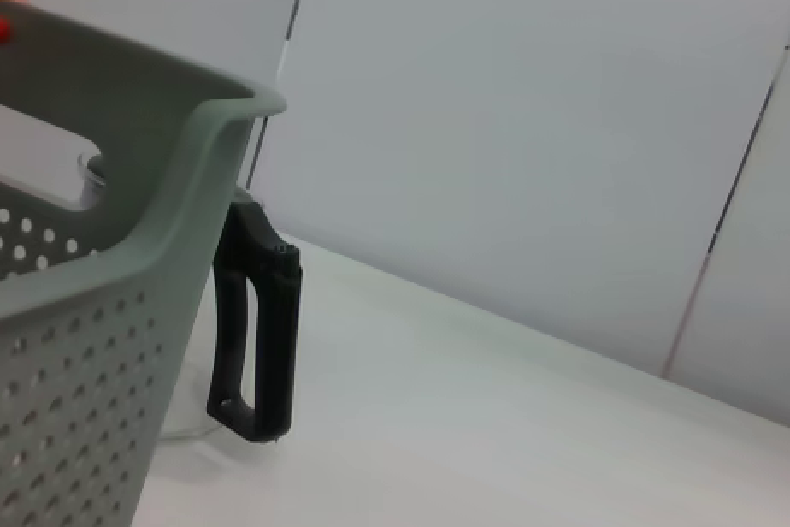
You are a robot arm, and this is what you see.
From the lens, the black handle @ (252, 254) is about 47.1 cm away.
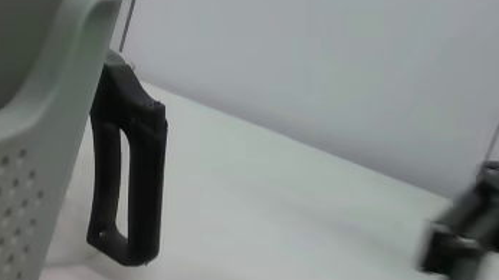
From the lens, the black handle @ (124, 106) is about 46.3 cm away.
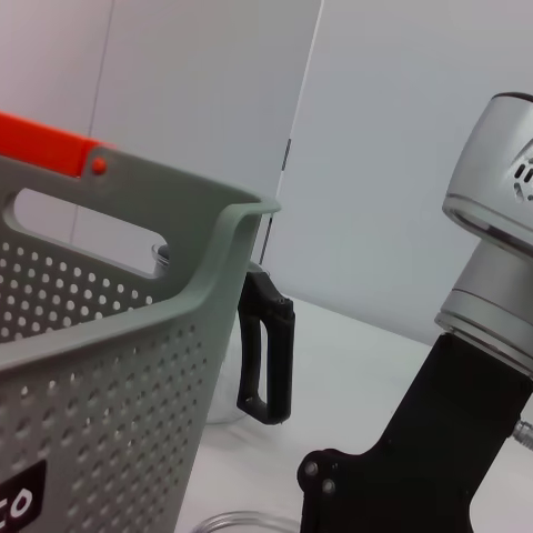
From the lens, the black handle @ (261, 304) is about 48.0 cm away.
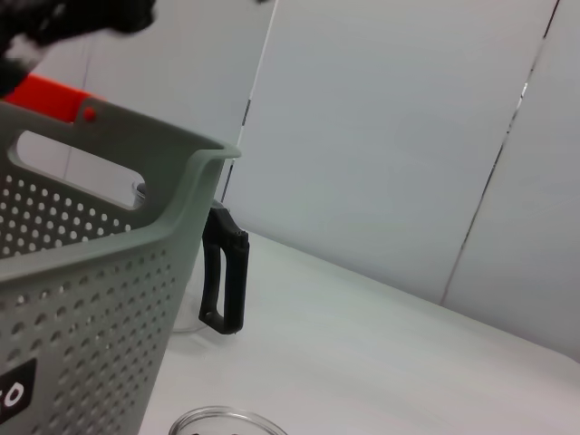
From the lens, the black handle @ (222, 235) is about 47.4 cm away.
